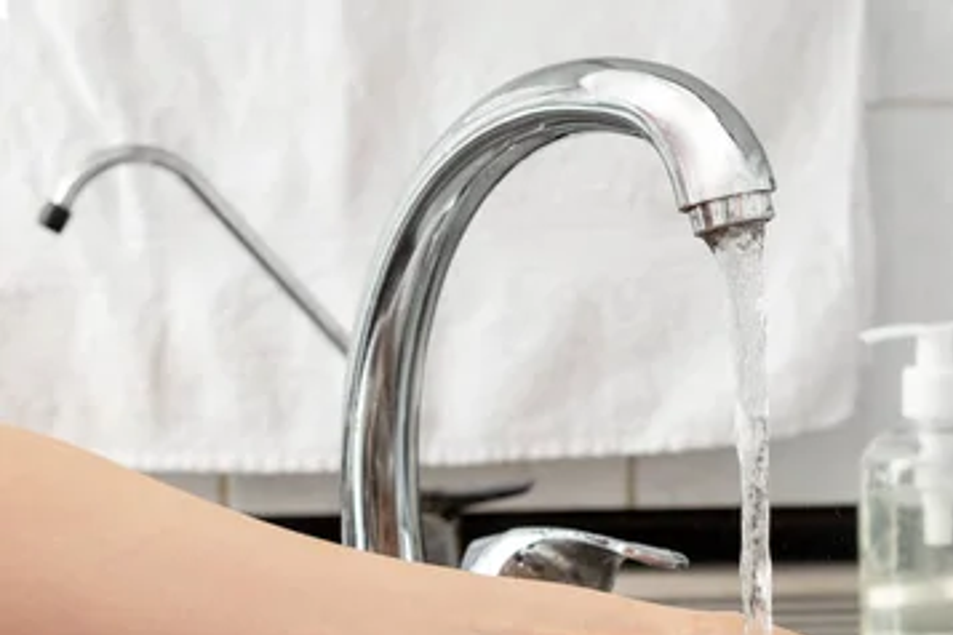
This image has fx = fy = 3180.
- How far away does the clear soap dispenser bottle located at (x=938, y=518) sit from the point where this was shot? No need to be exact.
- Approximately 5 feet.
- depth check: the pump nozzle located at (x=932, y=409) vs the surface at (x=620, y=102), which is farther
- The pump nozzle located at (x=932, y=409).
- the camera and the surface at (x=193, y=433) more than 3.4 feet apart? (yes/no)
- Yes.
